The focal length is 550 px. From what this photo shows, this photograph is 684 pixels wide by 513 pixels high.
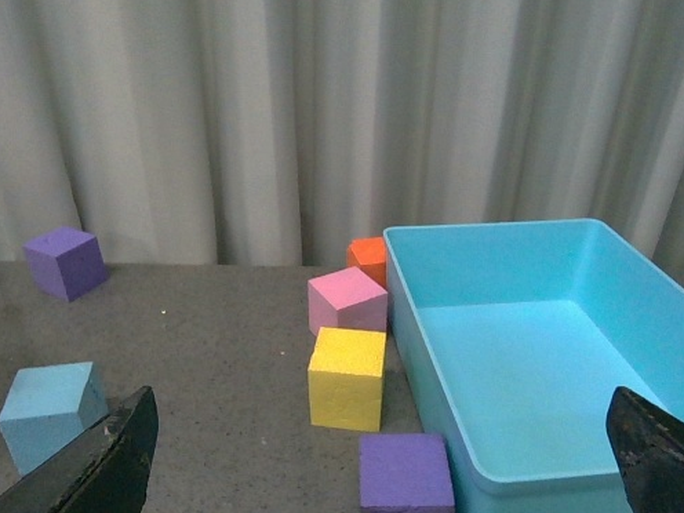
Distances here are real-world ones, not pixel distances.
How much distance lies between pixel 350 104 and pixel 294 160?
95mm

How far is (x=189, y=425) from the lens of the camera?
471 millimetres

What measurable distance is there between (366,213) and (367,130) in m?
0.10

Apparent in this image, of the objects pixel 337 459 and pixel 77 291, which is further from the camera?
pixel 77 291

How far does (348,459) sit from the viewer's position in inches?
17.31

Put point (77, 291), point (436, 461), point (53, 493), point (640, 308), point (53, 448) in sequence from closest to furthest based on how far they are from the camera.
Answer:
1. point (53, 493)
2. point (436, 461)
3. point (53, 448)
4. point (640, 308)
5. point (77, 291)

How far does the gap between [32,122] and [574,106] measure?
637 mm

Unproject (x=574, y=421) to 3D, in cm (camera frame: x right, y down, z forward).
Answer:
(20.3, 14.5, 47.9)

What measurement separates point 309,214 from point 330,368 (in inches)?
12.91

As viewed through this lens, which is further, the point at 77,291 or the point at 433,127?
the point at 433,127

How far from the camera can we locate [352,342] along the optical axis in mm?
474

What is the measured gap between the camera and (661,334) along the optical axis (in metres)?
0.50

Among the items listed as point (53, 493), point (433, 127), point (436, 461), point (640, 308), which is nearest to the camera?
point (53, 493)

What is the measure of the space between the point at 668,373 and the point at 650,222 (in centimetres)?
27.6

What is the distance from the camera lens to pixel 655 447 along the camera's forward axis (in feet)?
0.28

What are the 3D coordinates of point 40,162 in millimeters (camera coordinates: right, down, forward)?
(-366, -115, 657)

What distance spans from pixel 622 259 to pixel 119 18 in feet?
1.89

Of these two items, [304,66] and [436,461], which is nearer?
[436,461]

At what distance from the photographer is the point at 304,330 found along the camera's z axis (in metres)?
0.60

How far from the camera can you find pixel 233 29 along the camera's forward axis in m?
0.60

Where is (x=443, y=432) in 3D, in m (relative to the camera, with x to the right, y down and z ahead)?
(0.072, 0.126, 0.390)

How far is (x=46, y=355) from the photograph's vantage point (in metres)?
0.56

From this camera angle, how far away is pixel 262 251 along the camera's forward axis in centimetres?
72.1
